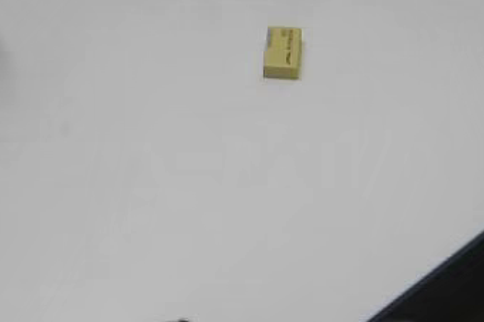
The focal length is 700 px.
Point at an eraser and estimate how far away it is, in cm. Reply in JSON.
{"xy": [285, 40], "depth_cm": 42.2}
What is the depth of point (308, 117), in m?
0.407
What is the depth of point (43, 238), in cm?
37.1
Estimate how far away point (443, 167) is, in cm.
38.8
